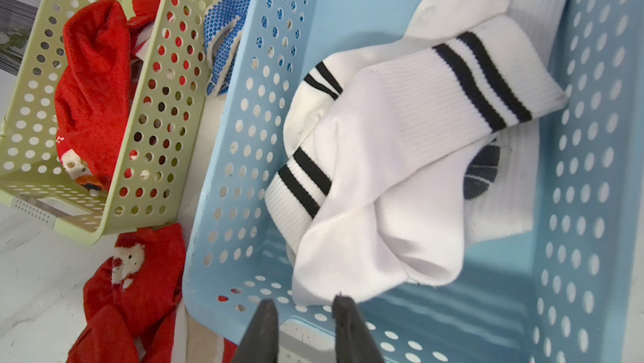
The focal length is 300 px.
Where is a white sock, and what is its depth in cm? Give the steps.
Position in the image: (390, 129)
Edge pixels: (300, 302), (520, 28)
Span in the image = sqrt((520 - 300)**2 + (302 - 28)**2) = 351 px
True span ~ 21.8 cm
Depth = focal length * true span / span in the image = 300 * 21.8 / 351 = 18.6 cm
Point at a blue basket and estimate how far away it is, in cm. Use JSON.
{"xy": [506, 344], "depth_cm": 19.0}
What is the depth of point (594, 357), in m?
0.119
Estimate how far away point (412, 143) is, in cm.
18.4
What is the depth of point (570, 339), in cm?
13.6
